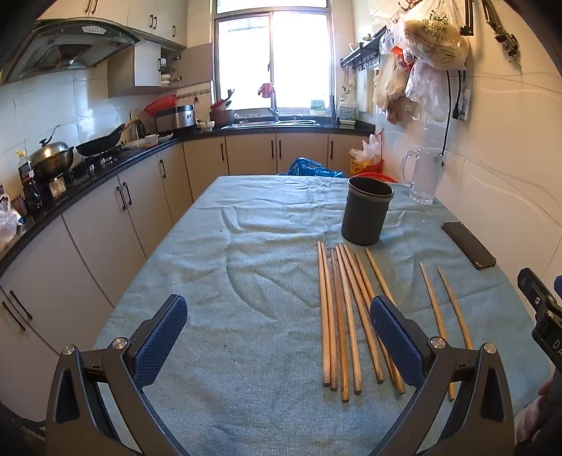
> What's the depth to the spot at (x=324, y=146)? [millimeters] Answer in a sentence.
Its depth is about 1420 millimetres.
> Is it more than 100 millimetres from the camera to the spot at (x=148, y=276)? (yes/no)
yes
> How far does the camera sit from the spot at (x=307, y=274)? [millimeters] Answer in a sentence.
The depth is 307 millimetres.
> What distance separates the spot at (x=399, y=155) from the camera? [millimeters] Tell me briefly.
Somewhere near 1002 millimetres.
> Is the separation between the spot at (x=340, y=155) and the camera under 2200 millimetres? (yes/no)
yes
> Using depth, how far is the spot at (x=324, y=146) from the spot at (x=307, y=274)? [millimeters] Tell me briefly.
Looks like 1336 millimetres.
